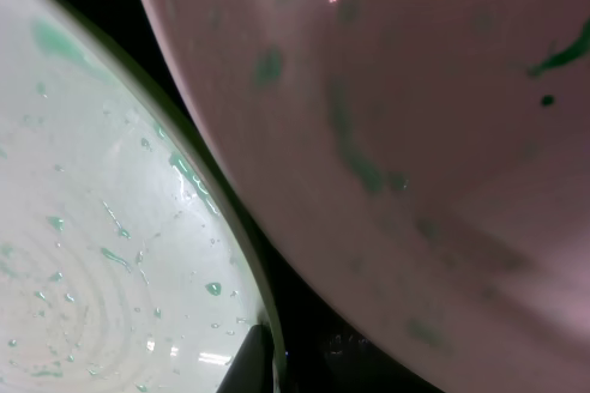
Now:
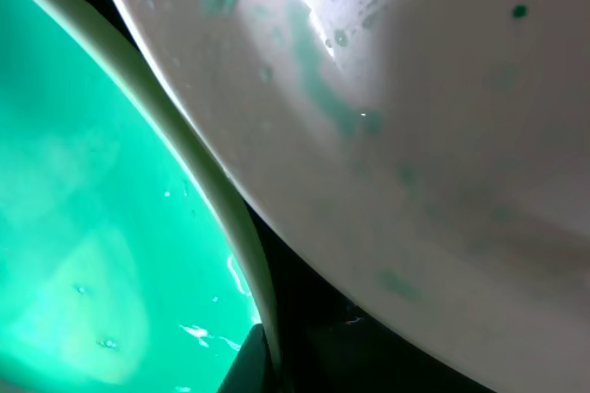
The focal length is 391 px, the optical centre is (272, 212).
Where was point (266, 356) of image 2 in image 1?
on the gripper
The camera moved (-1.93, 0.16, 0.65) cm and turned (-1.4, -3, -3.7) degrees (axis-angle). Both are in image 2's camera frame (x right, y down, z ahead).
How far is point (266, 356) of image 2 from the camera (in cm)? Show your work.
Match in image 1: it moves with the camera, so can't triangulate
Depth ~ 7.6 cm
